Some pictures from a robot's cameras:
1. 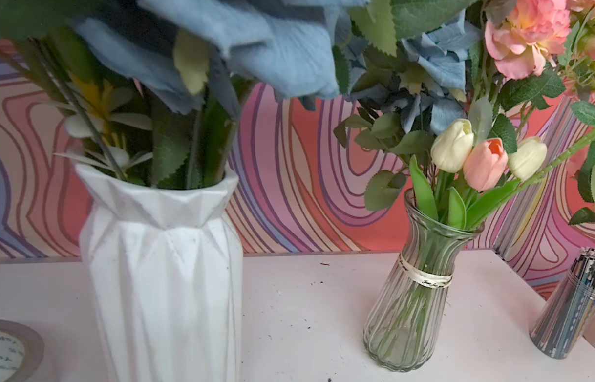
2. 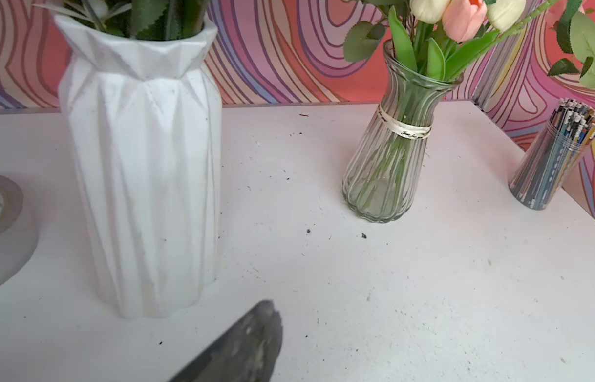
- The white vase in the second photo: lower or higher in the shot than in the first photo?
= higher
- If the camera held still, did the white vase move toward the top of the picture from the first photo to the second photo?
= yes
